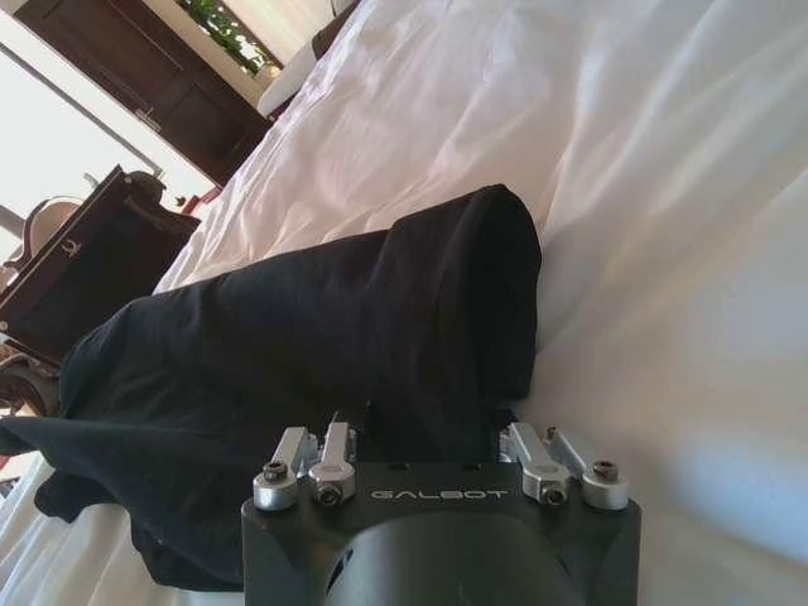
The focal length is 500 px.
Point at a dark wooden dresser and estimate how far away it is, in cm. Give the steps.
Location: (107, 258)
Edges: (22, 349), (158, 203)
Size in pixels = √((158 - 22)² + (349 - 203)²) = 200 px
Actual size ≈ 124.5 cm
Distance from the camera = focal length · actual size / size in pixels = 500 · 124.5 / 200 = 311.2 cm
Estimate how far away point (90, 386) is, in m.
0.47
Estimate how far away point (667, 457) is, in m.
0.13
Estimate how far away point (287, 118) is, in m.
0.85
